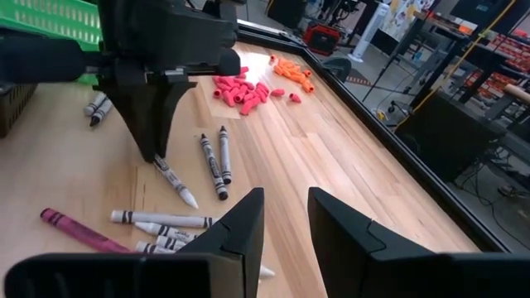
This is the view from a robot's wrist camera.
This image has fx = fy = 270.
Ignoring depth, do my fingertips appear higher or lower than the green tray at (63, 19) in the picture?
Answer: Lower.
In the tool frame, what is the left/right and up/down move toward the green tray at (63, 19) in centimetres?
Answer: Left 27.0 cm / up 9.3 cm.
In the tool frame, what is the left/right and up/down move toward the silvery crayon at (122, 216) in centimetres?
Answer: Left 11.5 cm / down 6.0 cm.
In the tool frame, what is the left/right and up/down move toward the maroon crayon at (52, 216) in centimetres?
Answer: Left 15.5 cm / down 5.1 cm.
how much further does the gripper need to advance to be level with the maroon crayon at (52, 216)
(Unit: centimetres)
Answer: Around 5.9 cm.
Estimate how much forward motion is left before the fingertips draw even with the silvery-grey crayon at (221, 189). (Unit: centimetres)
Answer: Around 12.4 cm.
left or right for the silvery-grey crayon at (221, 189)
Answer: Left.
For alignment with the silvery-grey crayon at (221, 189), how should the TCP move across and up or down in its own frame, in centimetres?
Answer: Left 5.0 cm / down 6.6 cm.
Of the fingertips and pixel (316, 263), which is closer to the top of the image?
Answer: The fingertips.
